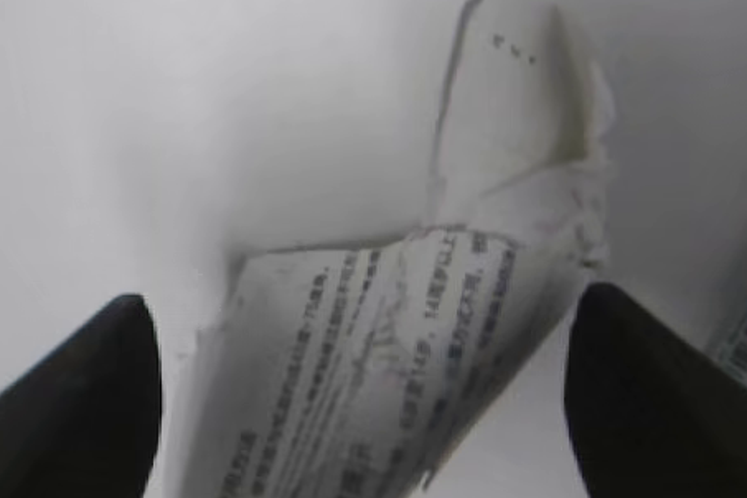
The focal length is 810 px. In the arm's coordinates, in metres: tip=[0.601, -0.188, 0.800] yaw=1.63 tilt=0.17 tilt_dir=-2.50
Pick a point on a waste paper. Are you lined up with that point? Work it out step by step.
Waste paper: at (398, 370)
Going straight down, the gripper lands at: (368, 352)
Offset right in the picture ≈ 0.005 m
Offset up in the picture ≈ 0.005 m, after correcting for the viewing angle (in raw pixels, the point is below the landing spot)
Picture right, in the arm's axes = (cos(yaw), sin(yaw)) = (cos(1.63), sin(1.63)) = (-0.059, 0.998)
Picture up, in the arm's axes = (-sin(yaw), cos(yaw)) = (-0.998, -0.059)
Move = offset right · picture right + offset up · picture up = 0.005 · (-0.059, 0.998) + 0.005 · (-0.998, -0.059) = (-0.005, 0.005) m
Target = tip + move = (0.601, -0.188) + (-0.005, 0.005) = (0.596, -0.183) m
Distance to move = √((-0.005)² + 0.005²) = 0.007 m
Lined up (within 0.02 m)? 0.007 < 0.02, so yes
